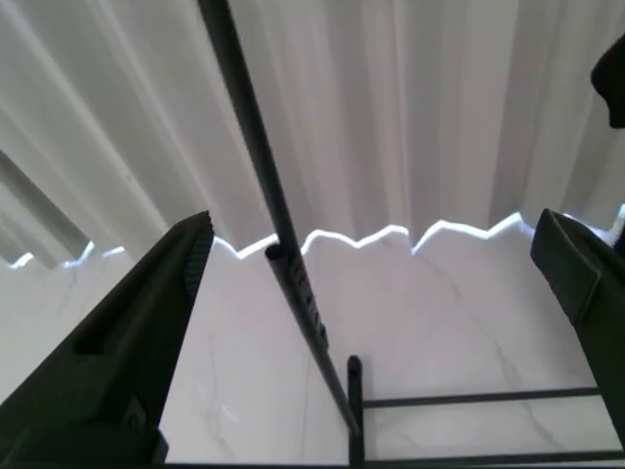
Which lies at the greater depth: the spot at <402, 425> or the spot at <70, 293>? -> The spot at <70, 293>
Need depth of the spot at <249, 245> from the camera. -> Approximately 1.41 meters
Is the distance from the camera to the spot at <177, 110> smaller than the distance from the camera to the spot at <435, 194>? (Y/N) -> Y
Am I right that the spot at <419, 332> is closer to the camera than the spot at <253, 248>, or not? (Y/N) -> Y
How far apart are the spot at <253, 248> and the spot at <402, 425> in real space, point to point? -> Approximately 0.71 meters
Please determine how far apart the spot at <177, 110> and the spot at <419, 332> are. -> Approximately 0.84 meters
